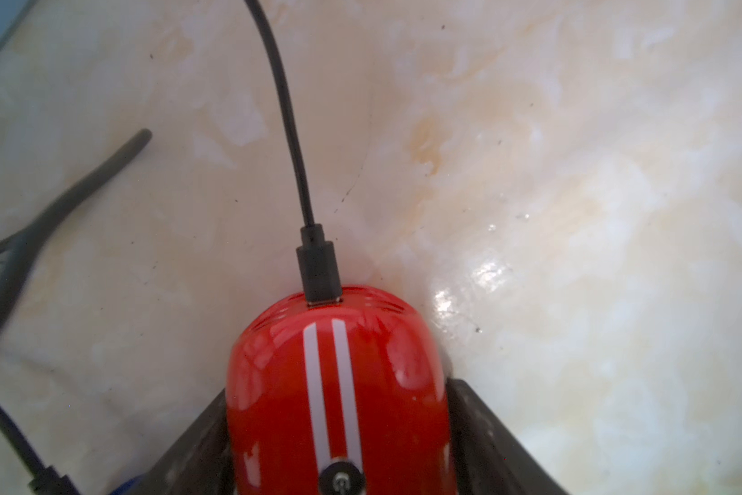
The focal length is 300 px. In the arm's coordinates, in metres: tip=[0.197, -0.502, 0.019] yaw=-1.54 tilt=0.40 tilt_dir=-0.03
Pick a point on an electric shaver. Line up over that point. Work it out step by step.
Electric shaver: pixel (337, 394)
Going straight down, the gripper lands at: (340, 404)
Offset right in the image ~ -0.001 m
Offset up in the image ~ 0.019 m
Image right, in the arm's axes = (cos(yaw), sin(yaw)) = (cos(-1.54), sin(-1.54)) = (0.031, -1.000)
Image up, in the arm's axes = (-sin(yaw), cos(yaw)) = (1.000, 0.031)
Move = offset right * image right + offset up * image up = -0.001 * (0.031, -1.000) + 0.019 * (1.000, 0.031) = (0.019, 0.002) m
Goal = tip + move = (0.197, -0.502) + (0.019, 0.002) = (0.216, -0.500) m
Length of the move = sqrt(0.019**2 + 0.002**2) = 0.019 m
Lined up to begin with (within 0.02 m)? 0.019 < 0.02, so yes
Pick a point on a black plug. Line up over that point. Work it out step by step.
Black plug: pixel (319, 272)
Going straight down, the gripper lands at: (340, 404)
Offset right in the image ~ -0.006 m
Offset up in the image ~ 0.042 m
Image right, in the arm's axes = (cos(yaw), sin(yaw)) = (cos(-1.54), sin(-1.54)) = (0.031, -1.000)
Image up, in the arm's axes = (-sin(yaw), cos(yaw)) = (1.000, 0.031)
Move = offset right * image right + offset up * image up = -0.006 * (0.031, -1.000) + 0.042 * (1.000, 0.031) = (0.042, 0.007) m
Goal = tip + move = (0.197, -0.502) + (0.042, 0.007) = (0.239, -0.495) m
Length of the move = sqrt(0.042**2 + 0.007**2) = 0.043 m
Lined up to begin with (within 0.02 m)? 0.043 >= 0.02, so no
